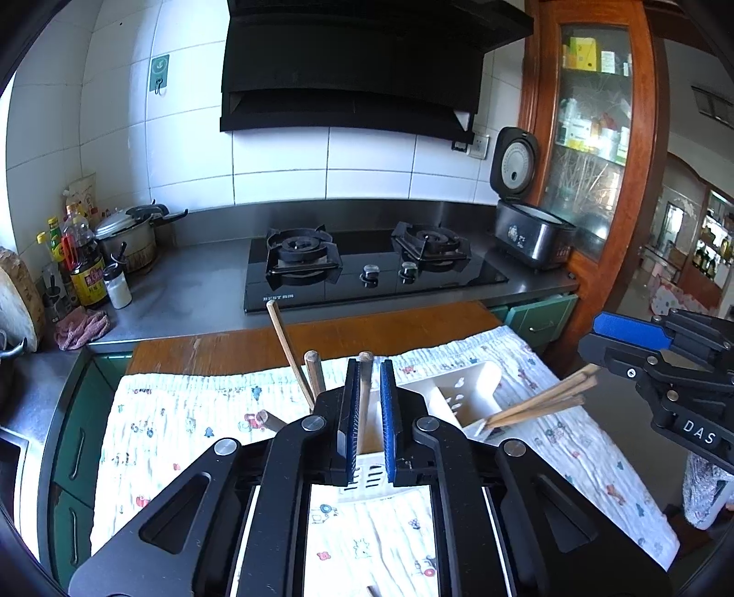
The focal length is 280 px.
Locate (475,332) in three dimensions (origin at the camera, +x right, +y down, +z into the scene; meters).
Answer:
(0.218, 0.074, 0.553)

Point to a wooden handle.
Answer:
(365,391)

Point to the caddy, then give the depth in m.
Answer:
(464, 386), 0.288 m

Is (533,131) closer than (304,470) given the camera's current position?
No

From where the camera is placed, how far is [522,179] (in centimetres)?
98.0

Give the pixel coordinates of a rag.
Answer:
[83, 322]

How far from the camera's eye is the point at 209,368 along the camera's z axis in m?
0.414

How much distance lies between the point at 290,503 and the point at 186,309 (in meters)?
0.650

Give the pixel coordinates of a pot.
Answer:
(124, 234)

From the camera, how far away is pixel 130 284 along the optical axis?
60.6 centimetres

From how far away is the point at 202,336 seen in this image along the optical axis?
18.82 inches

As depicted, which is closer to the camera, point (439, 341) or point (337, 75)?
point (439, 341)

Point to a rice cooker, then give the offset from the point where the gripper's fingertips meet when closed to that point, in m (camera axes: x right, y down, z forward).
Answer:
[528,230], offset (0.543, -0.263, 0.717)

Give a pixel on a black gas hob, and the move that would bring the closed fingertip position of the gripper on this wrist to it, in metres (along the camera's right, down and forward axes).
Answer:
(367,271), offset (-0.007, -0.098, 0.582)

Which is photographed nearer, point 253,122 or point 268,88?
point 268,88

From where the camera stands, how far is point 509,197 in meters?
0.993

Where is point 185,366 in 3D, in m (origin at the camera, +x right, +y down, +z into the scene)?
(-0.323, 0.121, 0.407)

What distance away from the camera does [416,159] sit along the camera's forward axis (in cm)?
97.9

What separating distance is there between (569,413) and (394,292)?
1.587 ft

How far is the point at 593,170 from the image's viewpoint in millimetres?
766

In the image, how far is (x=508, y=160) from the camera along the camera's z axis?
2.962 ft

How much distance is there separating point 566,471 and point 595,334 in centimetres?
31.7

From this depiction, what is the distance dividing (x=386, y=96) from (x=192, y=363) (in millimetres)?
935
